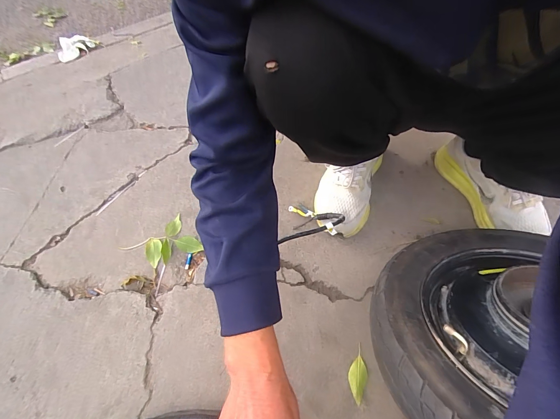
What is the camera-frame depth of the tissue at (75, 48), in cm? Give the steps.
Edges: (60, 50), (98, 45)
True span across the line of sight ~ 16.1 cm
Span in the image = sqrt((98 - 60)**2 + (50 - 45)**2) = 38 px
Focal length ~ 300 px
Distance from the camera = focal length * true span / span in the image = 300 * 16.1 / 38 = 127.1 cm
